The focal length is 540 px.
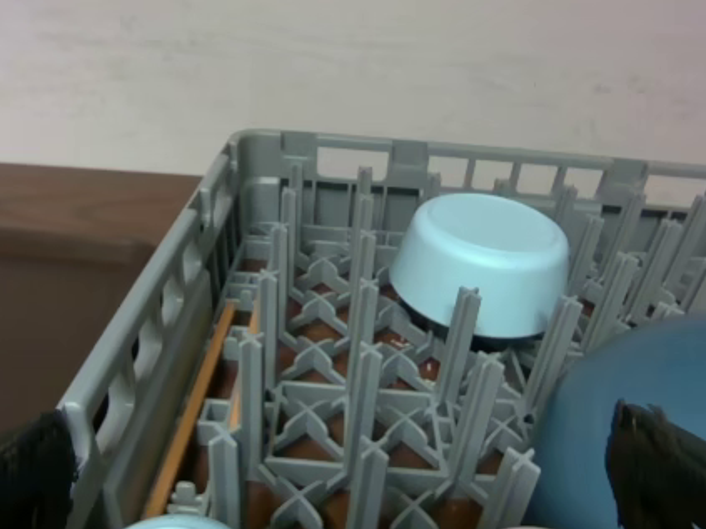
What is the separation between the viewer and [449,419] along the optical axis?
12.10 inches

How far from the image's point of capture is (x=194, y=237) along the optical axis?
31.9 cm

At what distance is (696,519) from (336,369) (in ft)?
0.90

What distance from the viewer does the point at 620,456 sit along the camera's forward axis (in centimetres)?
8.9

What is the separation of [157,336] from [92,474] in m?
0.08

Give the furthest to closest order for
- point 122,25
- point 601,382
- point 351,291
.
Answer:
point 122,25
point 351,291
point 601,382

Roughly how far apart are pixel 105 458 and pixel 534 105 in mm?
535

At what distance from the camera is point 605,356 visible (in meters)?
0.25

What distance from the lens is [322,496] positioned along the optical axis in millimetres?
258

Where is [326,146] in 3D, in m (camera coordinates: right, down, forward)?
(-0.023, -0.101, 0.461)

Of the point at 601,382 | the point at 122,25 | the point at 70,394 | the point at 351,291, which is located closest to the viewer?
the point at 70,394

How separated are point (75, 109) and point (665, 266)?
1.942 ft

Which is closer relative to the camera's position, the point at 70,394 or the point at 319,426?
the point at 70,394

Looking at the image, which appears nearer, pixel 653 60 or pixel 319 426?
pixel 319 426

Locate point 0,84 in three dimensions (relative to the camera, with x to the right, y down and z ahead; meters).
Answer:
(-0.376, -0.193, 0.555)

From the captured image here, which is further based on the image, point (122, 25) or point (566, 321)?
point (122, 25)

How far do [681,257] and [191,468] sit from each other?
1.348 ft

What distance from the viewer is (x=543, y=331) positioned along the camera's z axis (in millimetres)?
332

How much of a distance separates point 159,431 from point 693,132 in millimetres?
622

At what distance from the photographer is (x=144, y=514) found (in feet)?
0.76

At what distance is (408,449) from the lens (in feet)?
0.96

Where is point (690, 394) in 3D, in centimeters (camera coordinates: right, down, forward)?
(12.7, 4.9, 21.0)

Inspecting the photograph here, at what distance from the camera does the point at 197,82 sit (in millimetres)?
561
